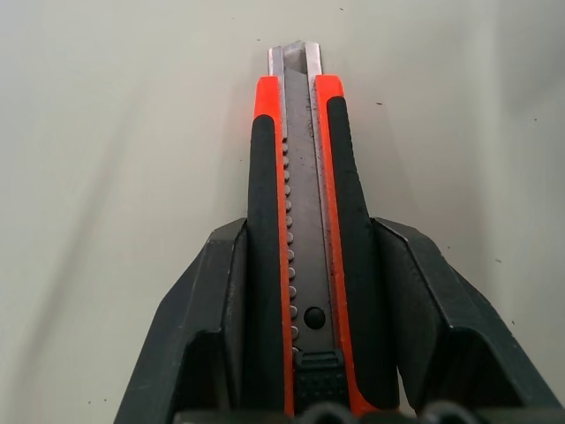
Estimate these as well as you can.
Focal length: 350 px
true distance the spot at pixel x=165, y=271 to the spot at pixel x=252, y=378:
1.6 in
depth of the spot at pixel x=282, y=177:
3.9 in
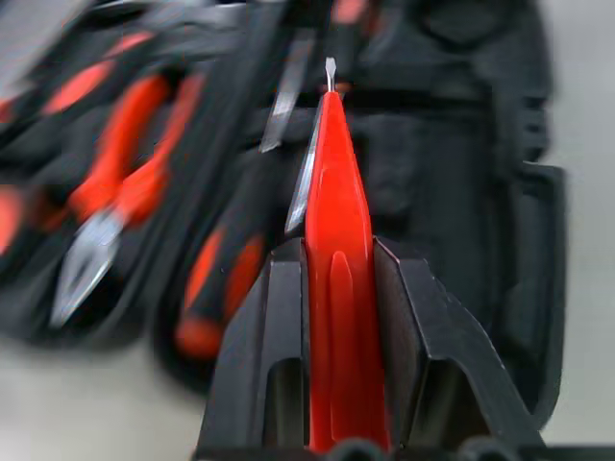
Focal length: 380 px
true distance the spot at pixel x=313, y=350 to the spot at pixel x=239, y=282:
2.6 in
depth of the spot at pixel x=239, y=282:
5.6 in
